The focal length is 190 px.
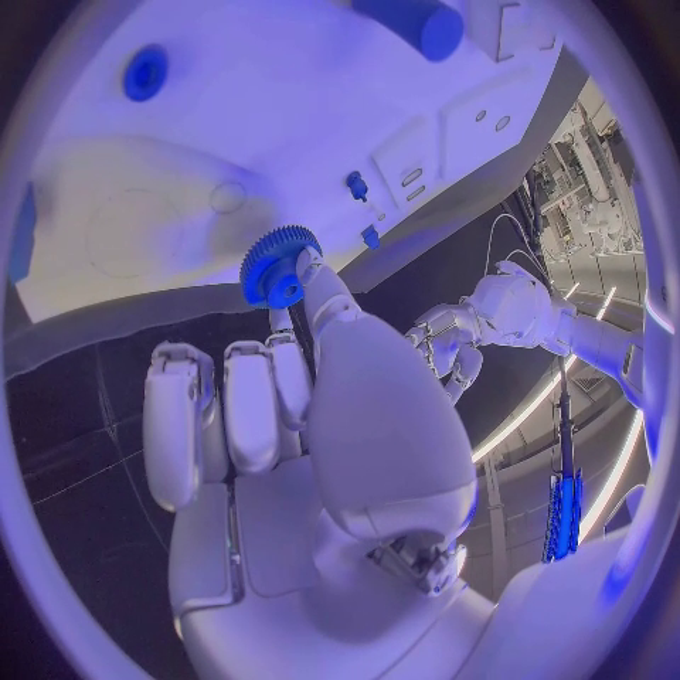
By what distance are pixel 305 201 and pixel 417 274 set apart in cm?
60.8

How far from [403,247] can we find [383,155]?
32.7cm

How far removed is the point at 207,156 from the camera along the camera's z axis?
0.217 ft

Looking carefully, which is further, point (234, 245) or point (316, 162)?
point (234, 245)

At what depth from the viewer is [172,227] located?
0.09 m

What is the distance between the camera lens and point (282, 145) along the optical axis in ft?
0.28

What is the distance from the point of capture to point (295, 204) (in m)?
0.14

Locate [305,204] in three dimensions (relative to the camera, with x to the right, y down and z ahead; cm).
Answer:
(-2.4, -9.2, 14.6)

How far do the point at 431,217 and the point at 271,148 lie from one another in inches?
13.37

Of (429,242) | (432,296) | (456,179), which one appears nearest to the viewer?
(456,179)

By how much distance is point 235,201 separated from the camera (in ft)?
0.34

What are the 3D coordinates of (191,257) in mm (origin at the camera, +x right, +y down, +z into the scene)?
(-109, -51, 118)

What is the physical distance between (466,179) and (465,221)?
33.8 cm

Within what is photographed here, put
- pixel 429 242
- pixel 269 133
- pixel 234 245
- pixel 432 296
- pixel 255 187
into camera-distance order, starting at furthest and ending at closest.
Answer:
pixel 432 296 → pixel 429 242 → pixel 234 245 → pixel 255 187 → pixel 269 133

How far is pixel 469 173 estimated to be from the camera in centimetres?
20.0

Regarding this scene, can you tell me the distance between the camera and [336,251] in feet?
0.87

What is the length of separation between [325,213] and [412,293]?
58.5 centimetres

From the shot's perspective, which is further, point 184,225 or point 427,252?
point 427,252

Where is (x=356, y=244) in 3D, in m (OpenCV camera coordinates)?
(0.034, -0.117, 0.278)

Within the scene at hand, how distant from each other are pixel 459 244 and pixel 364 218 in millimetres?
550

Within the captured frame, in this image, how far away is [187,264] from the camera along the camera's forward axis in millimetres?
121

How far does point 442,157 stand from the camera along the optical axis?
14.8 cm
